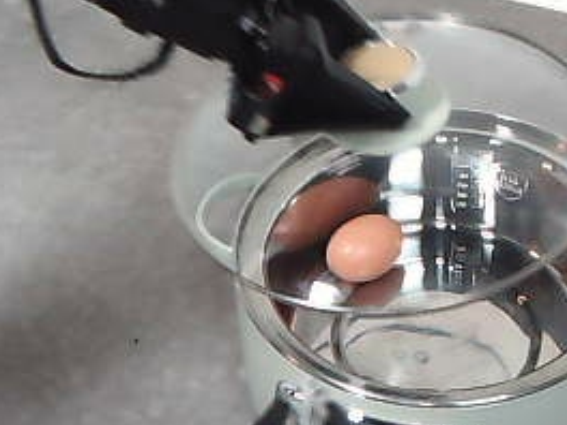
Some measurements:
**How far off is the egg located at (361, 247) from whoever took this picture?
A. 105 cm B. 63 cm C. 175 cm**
B.

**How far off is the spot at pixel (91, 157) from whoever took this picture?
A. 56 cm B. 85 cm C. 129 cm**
B.

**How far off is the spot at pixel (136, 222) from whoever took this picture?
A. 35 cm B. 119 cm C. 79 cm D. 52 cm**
C.

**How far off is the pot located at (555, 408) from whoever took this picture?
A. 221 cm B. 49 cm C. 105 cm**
B.

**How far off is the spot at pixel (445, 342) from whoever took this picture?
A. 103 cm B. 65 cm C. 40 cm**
B.

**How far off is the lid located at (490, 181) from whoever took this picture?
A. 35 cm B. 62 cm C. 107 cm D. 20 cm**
B.

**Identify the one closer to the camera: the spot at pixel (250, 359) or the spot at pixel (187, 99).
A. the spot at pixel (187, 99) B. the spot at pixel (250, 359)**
B.

